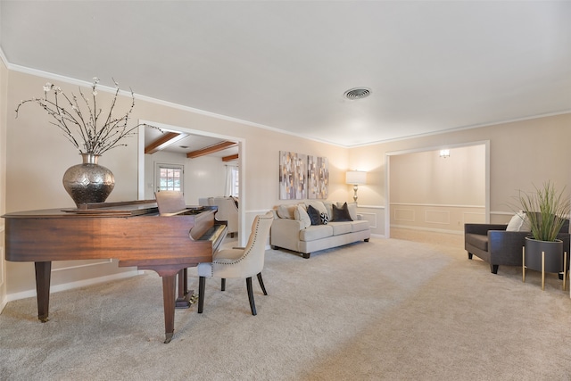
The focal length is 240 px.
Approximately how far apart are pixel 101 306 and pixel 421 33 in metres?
3.76

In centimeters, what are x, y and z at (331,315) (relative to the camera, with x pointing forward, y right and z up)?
(211, 41, -112)

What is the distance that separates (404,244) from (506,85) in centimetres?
326

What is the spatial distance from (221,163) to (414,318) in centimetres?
821

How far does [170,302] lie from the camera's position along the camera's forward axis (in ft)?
5.68

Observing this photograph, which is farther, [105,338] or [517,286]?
[517,286]

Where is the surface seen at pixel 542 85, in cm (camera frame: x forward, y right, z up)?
(280, 306, 126)

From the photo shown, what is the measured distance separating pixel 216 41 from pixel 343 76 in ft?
4.51

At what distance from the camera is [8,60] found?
7.64 ft

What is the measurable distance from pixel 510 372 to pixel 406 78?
2.64 m

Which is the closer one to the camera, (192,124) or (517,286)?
(517,286)

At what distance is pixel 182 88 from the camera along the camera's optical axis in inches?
117

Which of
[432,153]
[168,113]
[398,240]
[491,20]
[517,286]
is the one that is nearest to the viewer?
[491,20]

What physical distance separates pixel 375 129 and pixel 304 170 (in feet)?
5.58

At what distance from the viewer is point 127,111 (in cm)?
310

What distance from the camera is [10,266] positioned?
241cm

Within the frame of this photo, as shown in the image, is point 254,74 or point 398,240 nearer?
point 254,74

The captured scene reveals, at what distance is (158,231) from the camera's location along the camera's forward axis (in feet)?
5.24

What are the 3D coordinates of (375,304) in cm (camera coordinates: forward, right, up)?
(230, 88, -112)

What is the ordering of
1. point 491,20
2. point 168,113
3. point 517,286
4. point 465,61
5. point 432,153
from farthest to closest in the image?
point 432,153, point 168,113, point 517,286, point 465,61, point 491,20

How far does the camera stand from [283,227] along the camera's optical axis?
443cm

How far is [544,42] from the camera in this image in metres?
1.99

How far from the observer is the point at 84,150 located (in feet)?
9.16
